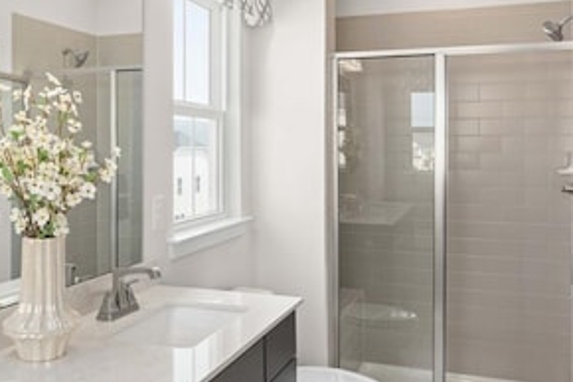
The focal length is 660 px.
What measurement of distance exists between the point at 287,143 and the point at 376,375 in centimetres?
129

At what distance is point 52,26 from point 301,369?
5.90 ft

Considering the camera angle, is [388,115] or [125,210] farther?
[388,115]

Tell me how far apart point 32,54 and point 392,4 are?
8.25 ft

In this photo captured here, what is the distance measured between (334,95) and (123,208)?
56.4 inches

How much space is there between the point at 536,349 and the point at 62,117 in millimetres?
2769

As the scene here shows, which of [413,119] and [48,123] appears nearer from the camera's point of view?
[48,123]

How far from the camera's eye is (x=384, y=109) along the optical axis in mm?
3300

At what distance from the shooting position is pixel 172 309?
2.10 metres

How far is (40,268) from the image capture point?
4.99ft

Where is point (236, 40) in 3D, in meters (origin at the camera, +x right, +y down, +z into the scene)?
(-0.24, -0.71, 3.11)

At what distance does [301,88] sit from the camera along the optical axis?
3152 mm

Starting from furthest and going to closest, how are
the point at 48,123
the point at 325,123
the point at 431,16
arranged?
the point at 431,16 → the point at 325,123 → the point at 48,123

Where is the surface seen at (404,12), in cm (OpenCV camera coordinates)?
(66, -101, 376)

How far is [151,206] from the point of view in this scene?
2325mm

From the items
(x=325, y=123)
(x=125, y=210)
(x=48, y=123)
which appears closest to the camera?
(x=48, y=123)

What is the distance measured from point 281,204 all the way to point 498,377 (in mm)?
1545

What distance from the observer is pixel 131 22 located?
2.17 meters

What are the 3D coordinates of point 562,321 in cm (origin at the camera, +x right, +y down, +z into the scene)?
(139, 66, 337)

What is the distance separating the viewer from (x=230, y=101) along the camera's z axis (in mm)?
3139

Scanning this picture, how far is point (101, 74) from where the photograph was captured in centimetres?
202

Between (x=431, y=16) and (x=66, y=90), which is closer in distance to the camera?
(x=66, y=90)

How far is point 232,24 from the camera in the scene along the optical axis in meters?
3.11
